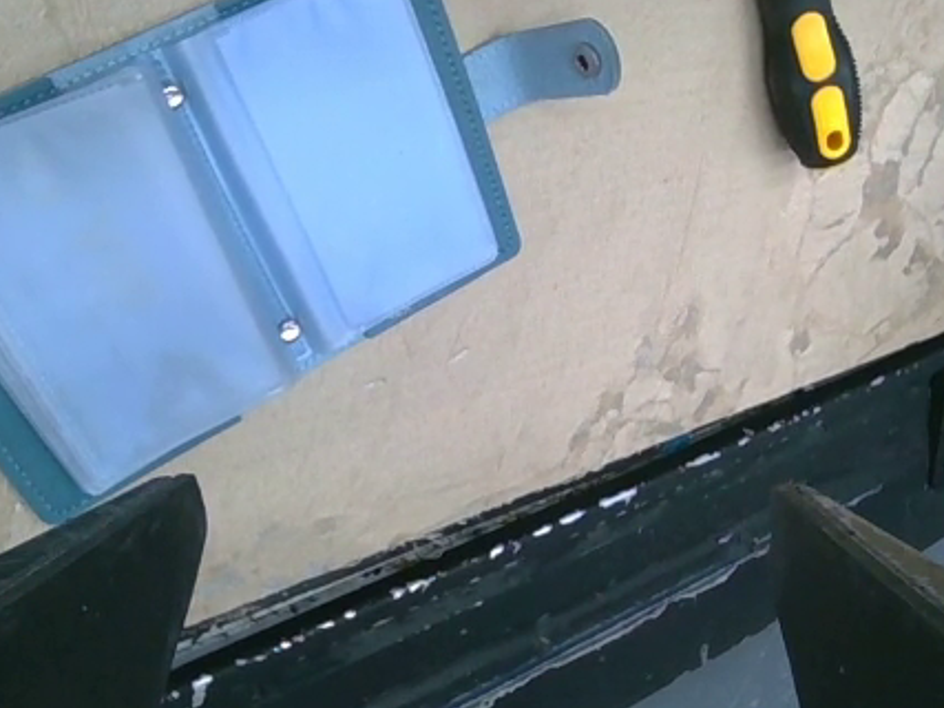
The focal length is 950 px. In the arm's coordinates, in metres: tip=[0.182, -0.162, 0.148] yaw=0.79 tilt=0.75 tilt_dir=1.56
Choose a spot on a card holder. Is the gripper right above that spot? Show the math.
Card holder: at (189, 213)
Spot straight below the gripper: (222, 290)
Offset right in the picture ≈ -0.006 m
Offset up in the picture ≈ 0.022 m
Picture right, in the arm's axes = (cos(yaw), sin(yaw)) = (cos(0.79), sin(0.79)) = (0.704, 0.710)
Picture up, in the arm's axes = (-sin(yaw), cos(yaw)) = (-0.710, 0.704)
Move = offset right × picture right + offset up × picture up = -0.006 × (0.704, 0.710) + 0.022 × (-0.710, 0.704) = (-0.020, 0.011) m
New position = tip + move = (0.182, -0.162) + (-0.020, 0.011) = (0.162, -0.151) m
Distance to move = √((-0.020)² + 0.011²) = 0.023 m
Lined up (within 0.02 m)? 0.023 ≥ 0.02, so no
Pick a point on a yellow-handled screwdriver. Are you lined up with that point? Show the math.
Yellow-handled screwdriver: at (812, 91)
Spot straight below the gripper: (222, 290)
Offset right in the picture ≈ 0.207 m
Offset up in the picture ≈ 0.043 m
Picture right, in the arm's axes = (cos(yaw), sin(yaw)) = (cos(0.79), sin(0.79)) = (0.704, 0.710)
Picture up, in the arm's axes = (-sin(yaw), cos(yaw)) = (-0.710, 0.704)
Move = offset right × picture right + offset up × picture up = 0.207 × (0.704, 0.710) + 0.043 × (-0.710, 0.704) = (0.115, 0.177) m
New position = tip + move = (0.182, -0.162) + (0.115, 0.177) = (0.297, 0.015) m
Distance to move = √(0.115² + 0.177²) = 0.211 m
Lined up (within 0.02 m)? 0.211 ≥ 0.02, so no
